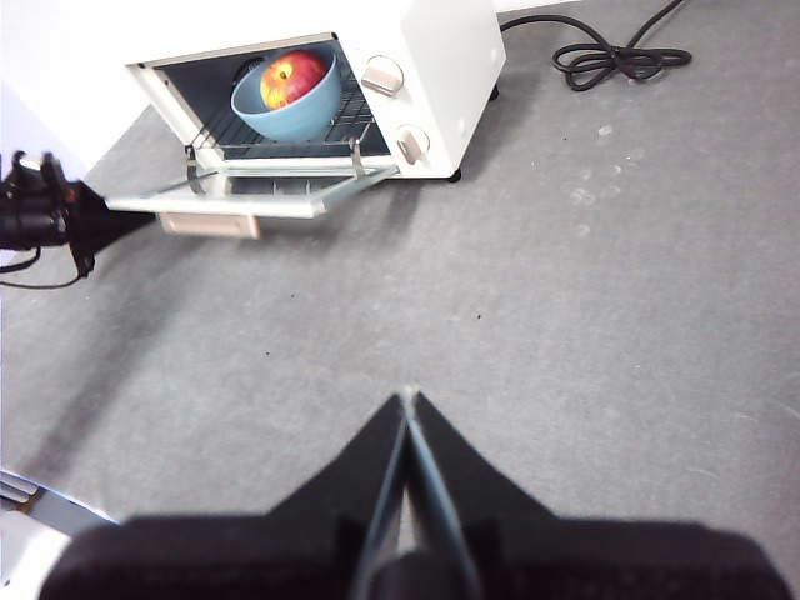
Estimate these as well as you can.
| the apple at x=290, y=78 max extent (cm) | 7.0 |
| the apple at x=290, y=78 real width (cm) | 4.7 |
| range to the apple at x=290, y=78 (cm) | 56.0 |
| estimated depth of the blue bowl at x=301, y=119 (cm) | 56.4 |
